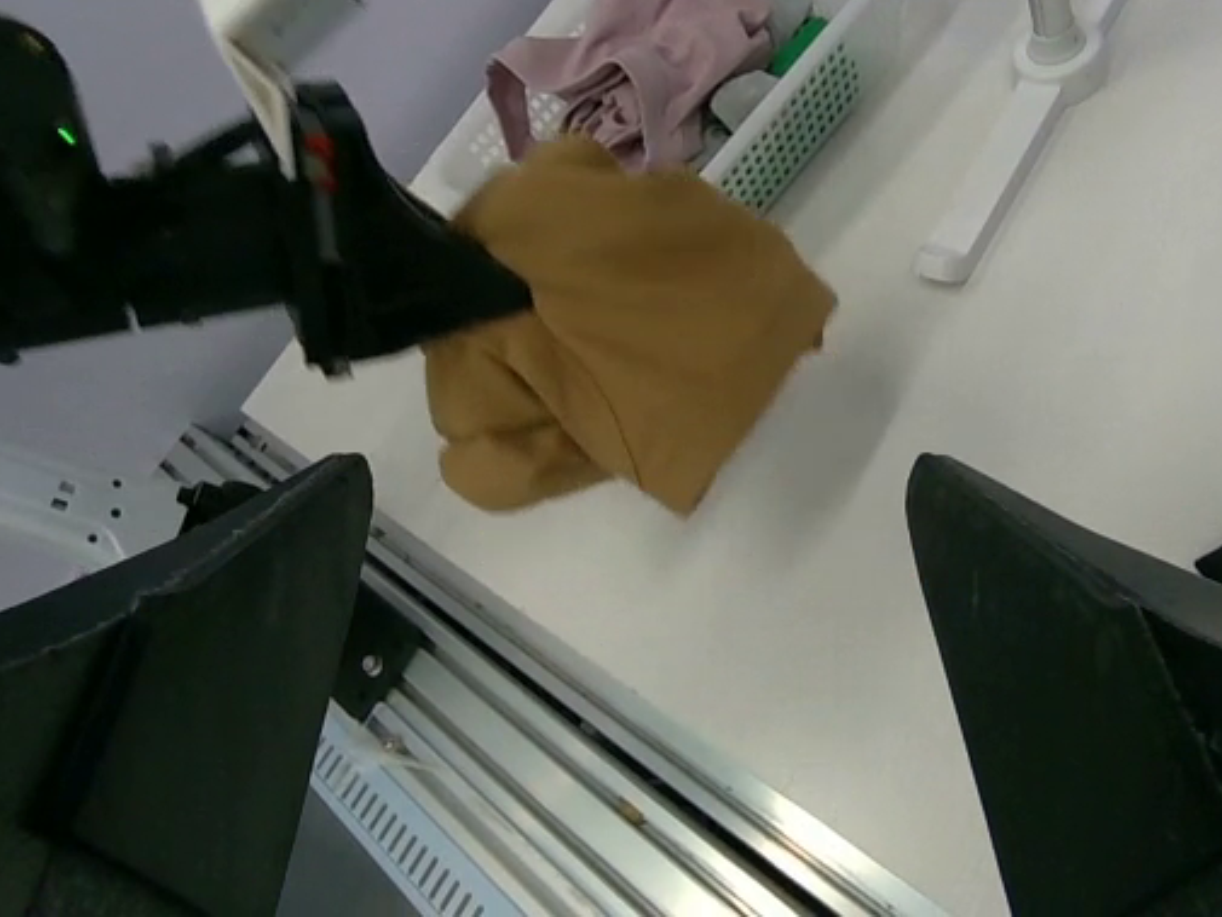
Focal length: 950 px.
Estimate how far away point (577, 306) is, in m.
0.401
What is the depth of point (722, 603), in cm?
55.2
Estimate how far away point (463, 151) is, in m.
0.764
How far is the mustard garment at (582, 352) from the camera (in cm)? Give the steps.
Physical size ≈ 18.1 cm
Edge pixels: (470, 502), (708, 185)
Size in pixels = √((708 - 470)² + (502 - 185)²) = 396 px
Depth = focal length × physical size / size in pixels = 950 × 18.1 / 396 = 43.4 cm
